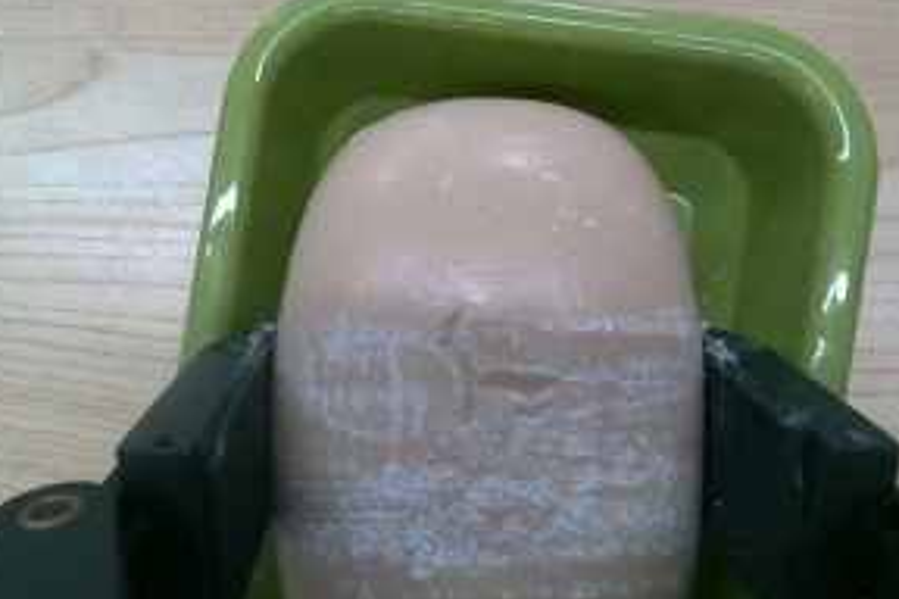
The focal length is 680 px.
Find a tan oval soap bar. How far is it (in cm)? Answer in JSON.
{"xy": [488, 360], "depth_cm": 7.4}
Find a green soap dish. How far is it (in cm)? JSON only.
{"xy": [735, 107], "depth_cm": 9.4}
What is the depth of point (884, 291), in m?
0.122
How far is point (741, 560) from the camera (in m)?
0.079
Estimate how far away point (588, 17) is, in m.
0.087
